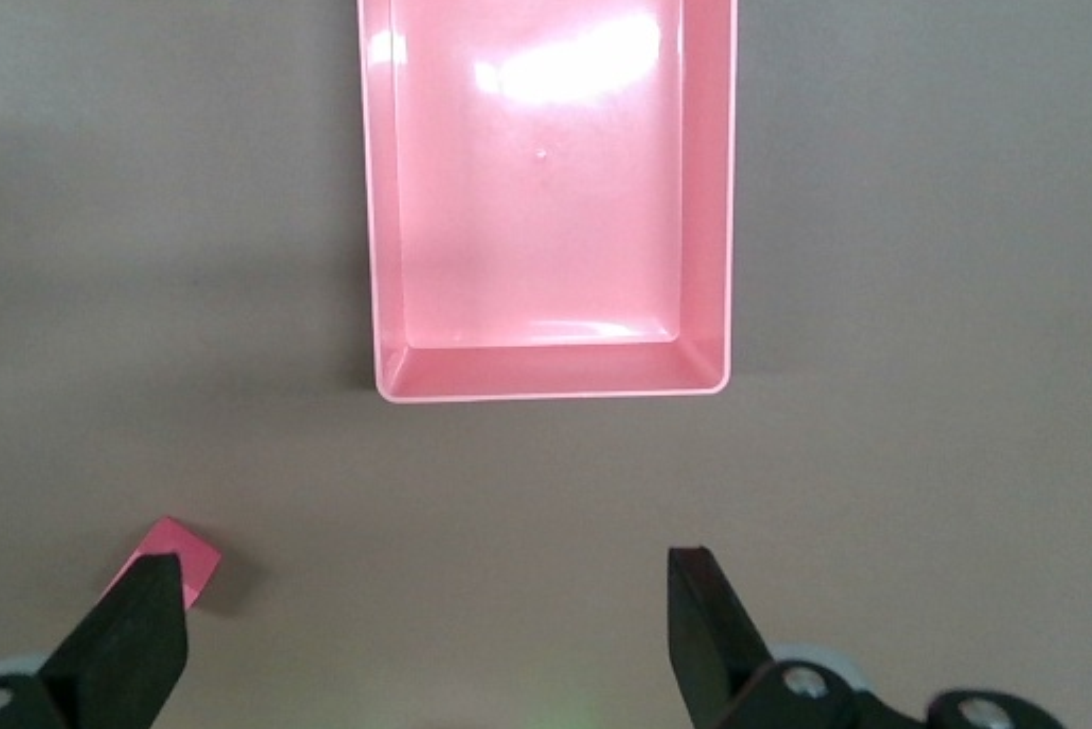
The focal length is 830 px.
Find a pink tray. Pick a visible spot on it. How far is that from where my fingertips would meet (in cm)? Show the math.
Where the fingertips would meet: at (426, 562), depth ~ 16.4 cm
Pink tray: at (549, 47), depth ~ 61.7 cm
Ahead = object depth - fingertip depth = 61.7 - 16.4 = 45.3 cm
Right of the fingertips ~ 6.2 cm
Down from the fingertips ~ -22.1 cm
Total distance = sqrt(ahead**2 + right**2 + down**2) = sqrt(45.3**2 + 6.2**2 + (-22.1)**2) = 50.8 cm
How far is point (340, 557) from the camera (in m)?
0.692
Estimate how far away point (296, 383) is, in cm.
66.6
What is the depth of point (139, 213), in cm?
64.2
